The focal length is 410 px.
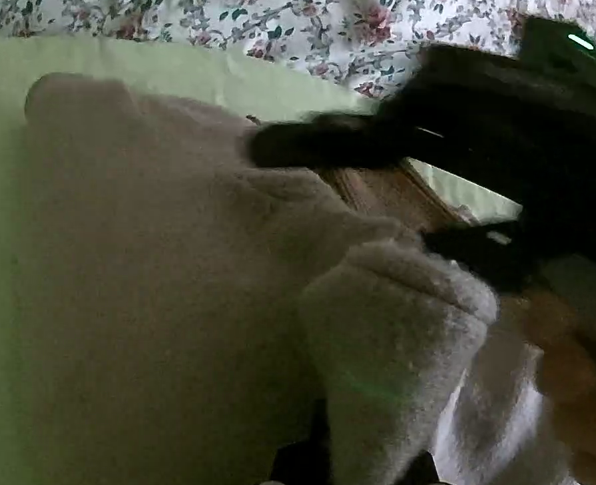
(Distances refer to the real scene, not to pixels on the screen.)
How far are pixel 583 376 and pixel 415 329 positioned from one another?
6.8cm

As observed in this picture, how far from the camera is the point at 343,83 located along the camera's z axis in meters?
0.507

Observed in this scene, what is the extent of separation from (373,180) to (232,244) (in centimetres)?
16.1

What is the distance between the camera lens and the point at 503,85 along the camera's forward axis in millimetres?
84

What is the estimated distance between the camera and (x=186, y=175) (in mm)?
165

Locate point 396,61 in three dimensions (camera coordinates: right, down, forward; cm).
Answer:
(12.1, -24.3, 49.6)

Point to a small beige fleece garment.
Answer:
(150, 271)

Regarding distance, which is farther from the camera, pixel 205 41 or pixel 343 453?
pixel 205 41

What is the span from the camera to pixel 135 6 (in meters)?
0.383

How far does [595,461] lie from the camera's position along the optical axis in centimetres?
8.9

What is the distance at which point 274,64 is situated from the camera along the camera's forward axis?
0.457m

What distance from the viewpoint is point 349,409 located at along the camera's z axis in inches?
3.35

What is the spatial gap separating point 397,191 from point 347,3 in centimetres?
28.8

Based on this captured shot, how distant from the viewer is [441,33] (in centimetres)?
48.0

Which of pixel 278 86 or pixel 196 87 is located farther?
pixel 278 86

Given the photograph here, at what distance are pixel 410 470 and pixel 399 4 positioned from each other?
50.4 cm

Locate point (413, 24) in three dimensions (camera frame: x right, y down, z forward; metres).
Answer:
(0.134, -0.283, 0.458)
